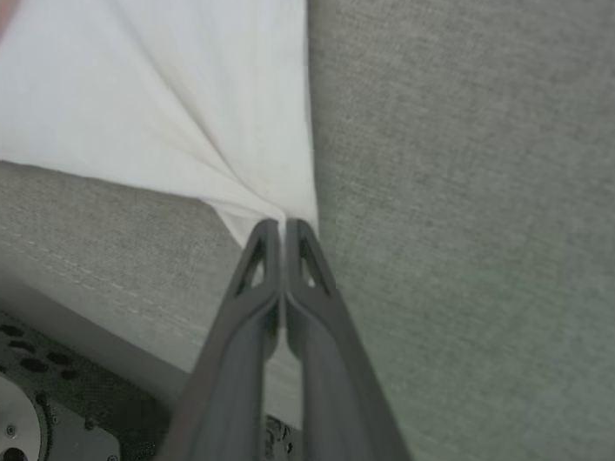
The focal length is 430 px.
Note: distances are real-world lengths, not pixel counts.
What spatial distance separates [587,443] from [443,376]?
0.044m

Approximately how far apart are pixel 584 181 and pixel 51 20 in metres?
0.191

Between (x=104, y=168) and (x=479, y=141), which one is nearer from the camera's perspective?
(x=479, y=141)

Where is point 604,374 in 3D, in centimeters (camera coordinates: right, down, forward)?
(8.6, 4.2, 12.8)

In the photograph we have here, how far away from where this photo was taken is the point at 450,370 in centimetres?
13.4

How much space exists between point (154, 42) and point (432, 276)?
121mm

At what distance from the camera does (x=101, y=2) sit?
14.1cm

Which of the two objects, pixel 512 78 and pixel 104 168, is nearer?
pixel 512 78

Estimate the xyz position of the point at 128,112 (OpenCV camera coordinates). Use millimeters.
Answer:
(-65, -43, 147)

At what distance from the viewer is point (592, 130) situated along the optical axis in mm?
130

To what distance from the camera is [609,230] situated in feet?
0.438

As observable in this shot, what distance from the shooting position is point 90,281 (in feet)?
0.463

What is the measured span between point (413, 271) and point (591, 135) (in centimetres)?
6.8

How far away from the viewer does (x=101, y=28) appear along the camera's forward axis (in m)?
0.142

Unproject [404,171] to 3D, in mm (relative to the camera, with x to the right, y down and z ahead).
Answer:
(28, -17, 125)

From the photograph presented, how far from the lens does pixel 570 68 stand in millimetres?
127

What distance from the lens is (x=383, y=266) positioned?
0.131 m

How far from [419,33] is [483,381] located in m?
0.106

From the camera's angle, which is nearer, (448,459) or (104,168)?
(448,459)

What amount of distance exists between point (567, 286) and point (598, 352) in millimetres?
20

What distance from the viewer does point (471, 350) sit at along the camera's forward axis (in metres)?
0.134
